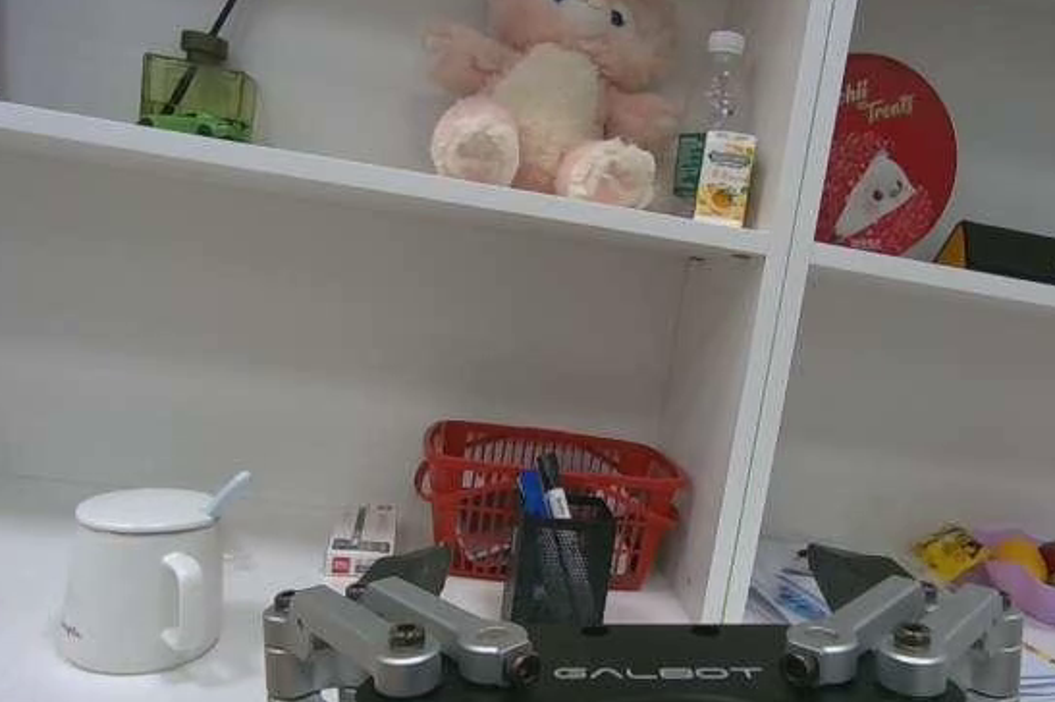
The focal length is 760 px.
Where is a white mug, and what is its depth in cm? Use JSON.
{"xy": [141, 575], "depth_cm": 45.7}
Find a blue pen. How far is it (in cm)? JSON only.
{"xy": [535, 490], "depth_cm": 59.1}
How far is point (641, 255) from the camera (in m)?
0.838
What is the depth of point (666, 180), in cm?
73.1
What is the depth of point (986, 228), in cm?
79.9
